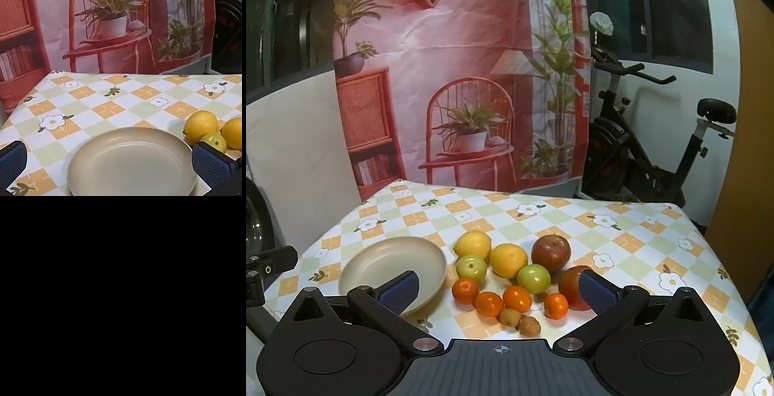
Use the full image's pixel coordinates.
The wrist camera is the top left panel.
How far is the spot at pixel [153, 186] from me, looking through this camera? Answer: 37.0 centimetres
depth from camera for the beige plate near [131, 170] Answer: 40.3 centimetres
Camera distance of the spot at pixel [168, 109]? Answer: 55.4 centimetres
whats closer to the camera the spot at pixel [135, 119] or the spot at pixel [160, 175] Answer: the spot at pixel [160, 175]
How far into the scene is the spot at pixel [9, 134], counting from the camera? Answer: 50.8 centimetres
